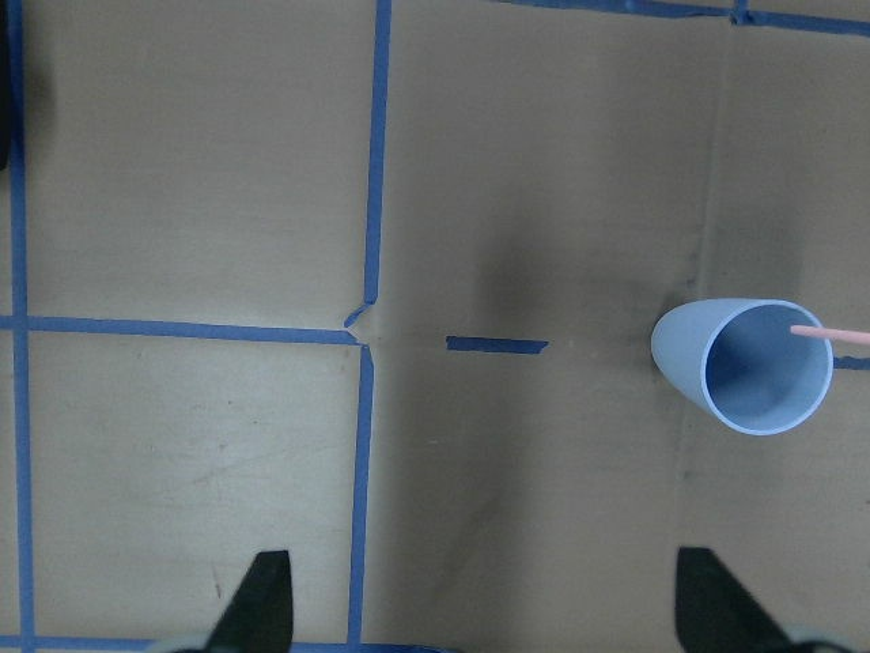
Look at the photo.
Operator: How far must I push the gripper forward so the fingertips line up with the cup located at x=726, y=353 (millimetres)? Digits only.
Robot: 299
Operator: Based on the wrist camera, what up or down move of the end effector aligns it with the cup located at x=726, y=353 (millimetres)? Digits only. Positive means up.
Robot: 9
Operator: To grab the cup located at x=726, y=353, do I steer left or right?
Robot: right
